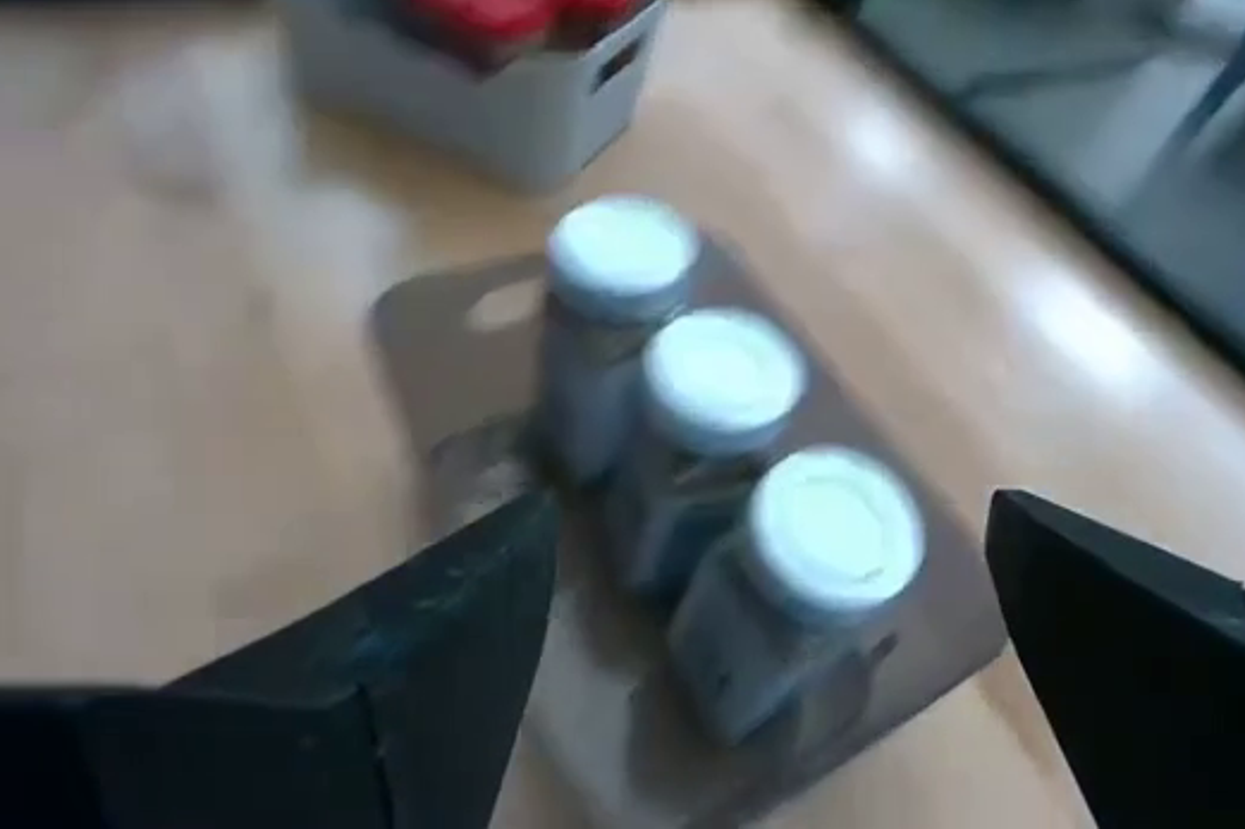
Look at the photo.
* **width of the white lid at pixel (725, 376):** 4.6 centimetres
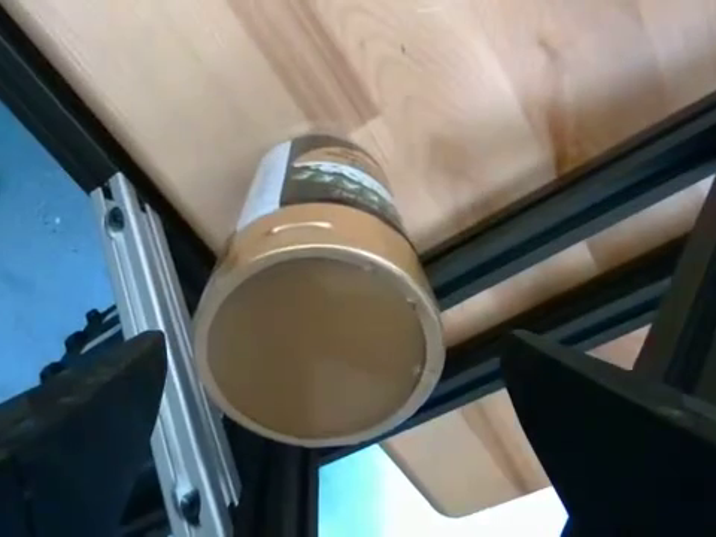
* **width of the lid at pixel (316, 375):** 5.8 centimetres
